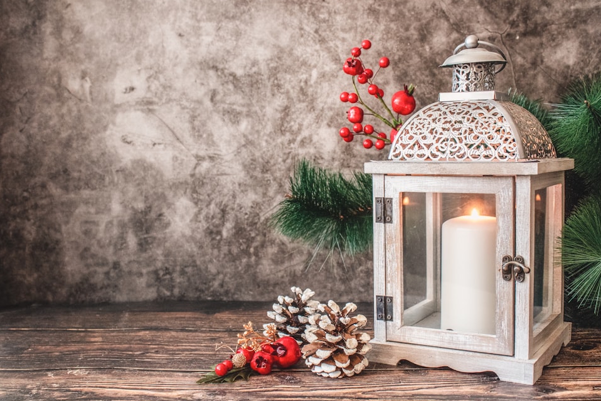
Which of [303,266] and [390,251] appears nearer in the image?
[390,251]

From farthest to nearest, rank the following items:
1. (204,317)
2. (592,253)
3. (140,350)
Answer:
(204,317) → (140,350) → (592,253)

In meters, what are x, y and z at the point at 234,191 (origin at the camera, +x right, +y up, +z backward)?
(-0.20, 0.03, -1.66)

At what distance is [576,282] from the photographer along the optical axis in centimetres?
117

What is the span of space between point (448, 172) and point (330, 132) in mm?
680

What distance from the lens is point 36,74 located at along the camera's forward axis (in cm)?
167

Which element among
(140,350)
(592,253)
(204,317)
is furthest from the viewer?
(204,317)

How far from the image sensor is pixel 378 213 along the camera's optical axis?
3.42 ft

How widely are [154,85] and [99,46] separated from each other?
20 cm

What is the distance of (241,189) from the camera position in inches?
65.2

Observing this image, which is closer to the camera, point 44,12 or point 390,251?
point 390,251

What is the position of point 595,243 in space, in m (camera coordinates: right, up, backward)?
(0.54, -0.08, -1.03)

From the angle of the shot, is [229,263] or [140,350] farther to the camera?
[229,263]

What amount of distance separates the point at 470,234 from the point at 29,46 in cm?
139

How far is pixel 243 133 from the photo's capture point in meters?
1.64

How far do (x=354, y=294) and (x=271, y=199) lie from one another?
365 mm

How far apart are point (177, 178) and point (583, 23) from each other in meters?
1.18

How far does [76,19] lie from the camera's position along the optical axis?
166 cm

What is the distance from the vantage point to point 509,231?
951mm

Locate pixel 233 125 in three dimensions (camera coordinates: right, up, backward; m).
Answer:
(-0.20, 0.22, -1.64)

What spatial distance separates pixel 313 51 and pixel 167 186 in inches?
22.9

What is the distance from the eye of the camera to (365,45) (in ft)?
4.21

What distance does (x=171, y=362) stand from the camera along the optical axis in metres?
1.15
